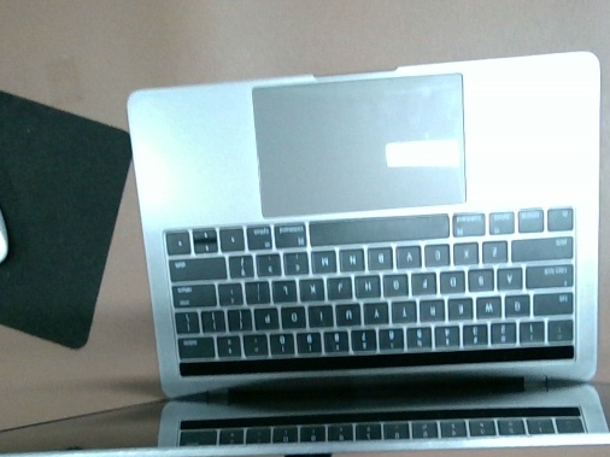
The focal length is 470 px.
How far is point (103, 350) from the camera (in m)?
0.339
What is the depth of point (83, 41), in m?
0.310
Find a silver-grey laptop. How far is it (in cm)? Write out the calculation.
Pixel: (376, 228)
Opposite edges: (146, 252), (596, 215)
Apparent size = √((596 − 146)² + (252 − 215)²) = 452 px
Actual size ≈ 30.0 cm
Depth = focal length × actual size / apparent size = 470 × 30.0 / 452 = 31.2 cm
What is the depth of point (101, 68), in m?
0.312
